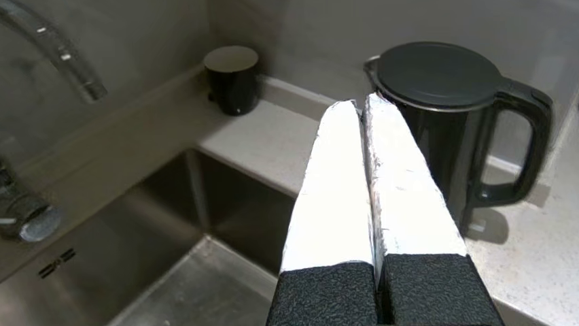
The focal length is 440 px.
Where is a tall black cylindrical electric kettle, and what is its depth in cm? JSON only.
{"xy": [447, 89], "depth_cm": 43.0}
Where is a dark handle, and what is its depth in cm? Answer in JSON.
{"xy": [523, 99], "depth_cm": 42.3}
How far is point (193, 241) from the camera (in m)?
0.811
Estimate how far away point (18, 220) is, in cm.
50.0
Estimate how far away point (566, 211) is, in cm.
60.7
